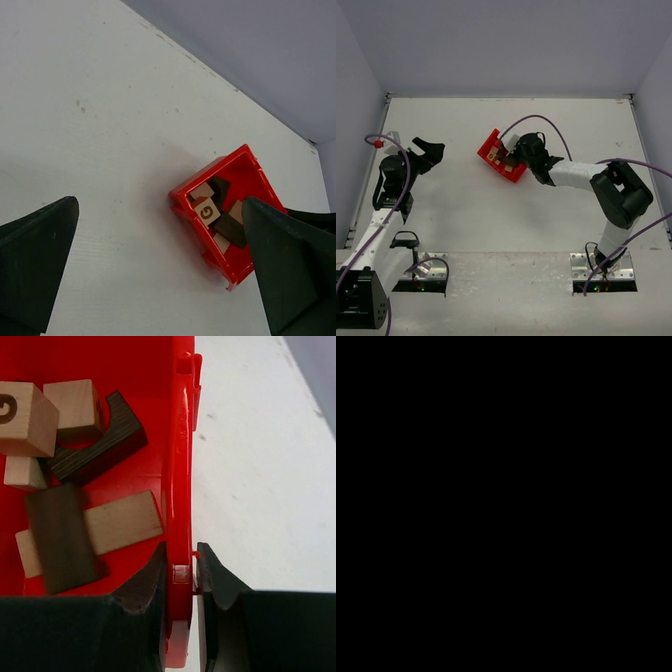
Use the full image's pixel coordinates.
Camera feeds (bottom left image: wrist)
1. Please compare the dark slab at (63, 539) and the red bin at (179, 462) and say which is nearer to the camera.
Should be the red bin.
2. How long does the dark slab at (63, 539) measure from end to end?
It measures roughly 6.8 cm.
